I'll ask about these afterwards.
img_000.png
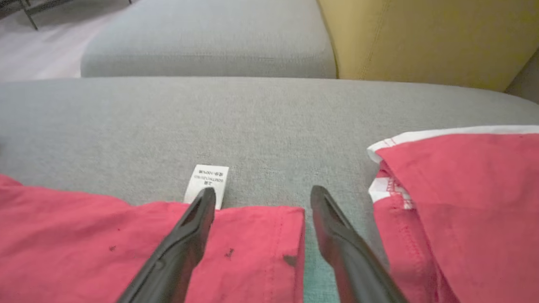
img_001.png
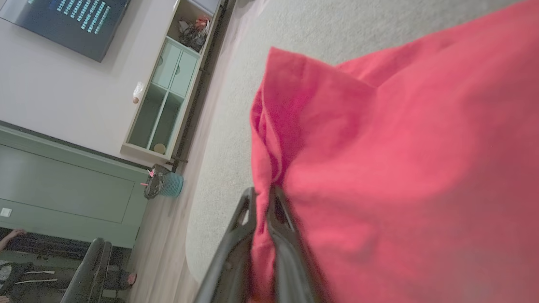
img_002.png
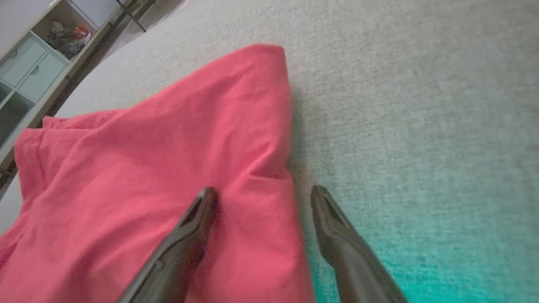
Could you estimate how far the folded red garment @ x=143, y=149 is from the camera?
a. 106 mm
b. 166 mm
a. 106 mm
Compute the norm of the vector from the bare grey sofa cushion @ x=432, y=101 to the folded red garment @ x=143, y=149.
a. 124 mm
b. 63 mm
a. 124 mm
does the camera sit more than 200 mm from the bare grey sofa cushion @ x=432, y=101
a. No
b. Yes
a. No
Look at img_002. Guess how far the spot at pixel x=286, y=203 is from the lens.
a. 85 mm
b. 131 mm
a. 85 mm
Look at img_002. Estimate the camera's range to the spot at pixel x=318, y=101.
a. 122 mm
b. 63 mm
a. 122 mm
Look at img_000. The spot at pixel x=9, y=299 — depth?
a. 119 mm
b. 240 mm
a. 119 mm
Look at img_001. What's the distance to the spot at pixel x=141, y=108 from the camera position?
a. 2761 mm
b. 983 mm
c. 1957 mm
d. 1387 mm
c. 1957 mm
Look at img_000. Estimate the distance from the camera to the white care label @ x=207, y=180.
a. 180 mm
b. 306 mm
a. 180 mm
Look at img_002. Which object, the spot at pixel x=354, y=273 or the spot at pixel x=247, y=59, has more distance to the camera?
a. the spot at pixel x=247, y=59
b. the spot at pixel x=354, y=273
a. the spot at pixel x=247, y=59
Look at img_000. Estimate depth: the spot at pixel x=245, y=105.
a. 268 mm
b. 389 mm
a. 268 mm
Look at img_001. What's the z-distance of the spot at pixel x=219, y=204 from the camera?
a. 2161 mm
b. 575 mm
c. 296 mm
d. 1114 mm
c. 296 mm
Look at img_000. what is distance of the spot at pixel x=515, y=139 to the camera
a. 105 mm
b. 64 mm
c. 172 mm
c. 172 mm
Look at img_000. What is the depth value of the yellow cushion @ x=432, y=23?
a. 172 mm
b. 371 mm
b. 371 mm
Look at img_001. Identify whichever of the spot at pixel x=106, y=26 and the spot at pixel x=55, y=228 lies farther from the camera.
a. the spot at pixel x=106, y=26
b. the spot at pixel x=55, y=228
b. the spot at pixel x=55, y=228
